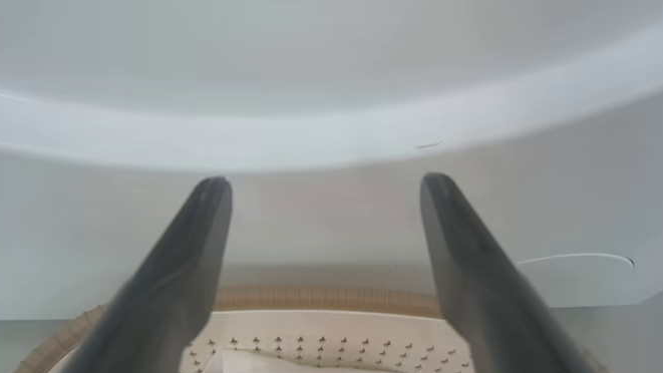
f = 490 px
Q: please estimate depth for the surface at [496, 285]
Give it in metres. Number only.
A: 0.073
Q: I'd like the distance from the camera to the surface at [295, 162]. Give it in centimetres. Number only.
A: 18.6
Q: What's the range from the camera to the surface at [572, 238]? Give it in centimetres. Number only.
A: 26.7
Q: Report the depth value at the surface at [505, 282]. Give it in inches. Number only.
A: 2.9
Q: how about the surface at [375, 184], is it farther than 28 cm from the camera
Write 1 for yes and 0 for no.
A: 0
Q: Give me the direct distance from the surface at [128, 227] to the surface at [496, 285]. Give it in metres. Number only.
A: 0.192
